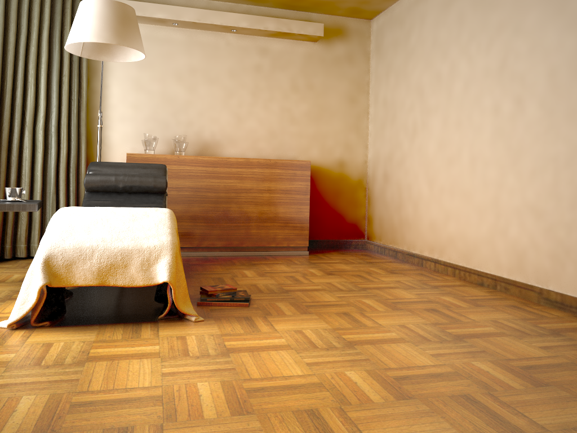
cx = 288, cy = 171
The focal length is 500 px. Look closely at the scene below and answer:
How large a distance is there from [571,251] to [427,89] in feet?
6.30

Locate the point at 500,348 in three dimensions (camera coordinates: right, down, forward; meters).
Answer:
(0.89, 0.74, 2.09)

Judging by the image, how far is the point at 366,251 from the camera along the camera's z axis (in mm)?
5103

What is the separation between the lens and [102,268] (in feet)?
7.34

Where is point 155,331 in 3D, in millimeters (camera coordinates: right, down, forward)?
(-588, 704, 2197)

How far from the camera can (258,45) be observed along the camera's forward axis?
5.07 m

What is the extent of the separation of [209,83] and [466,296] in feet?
10.2

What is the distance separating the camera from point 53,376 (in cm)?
167

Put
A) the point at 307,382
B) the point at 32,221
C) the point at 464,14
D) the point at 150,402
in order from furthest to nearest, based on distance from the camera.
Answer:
the point at 32,221 > the point at 464,14 > the point at 307,382 > the point at 150,402

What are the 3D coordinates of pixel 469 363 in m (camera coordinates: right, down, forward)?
(0.69, 0.73, 1.90)

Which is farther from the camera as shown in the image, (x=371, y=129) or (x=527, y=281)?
(x=371, y=129)

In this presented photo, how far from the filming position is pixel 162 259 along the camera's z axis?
2322 millimetres

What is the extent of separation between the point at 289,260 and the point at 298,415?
9.57 ft

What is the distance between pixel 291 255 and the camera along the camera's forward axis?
466 cm

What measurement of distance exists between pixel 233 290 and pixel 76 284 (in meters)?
0.86

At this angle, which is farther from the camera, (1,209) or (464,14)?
(464,14)

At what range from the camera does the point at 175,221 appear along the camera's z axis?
8.77ft

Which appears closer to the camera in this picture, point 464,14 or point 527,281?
point 527,281

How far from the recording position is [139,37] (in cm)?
292

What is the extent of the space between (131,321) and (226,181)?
2.27 metres

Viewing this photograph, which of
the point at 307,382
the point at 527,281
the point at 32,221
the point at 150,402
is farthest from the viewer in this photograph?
the point at 32,221

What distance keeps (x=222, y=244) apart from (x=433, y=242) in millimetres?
1835

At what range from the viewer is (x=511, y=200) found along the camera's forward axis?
3.22m
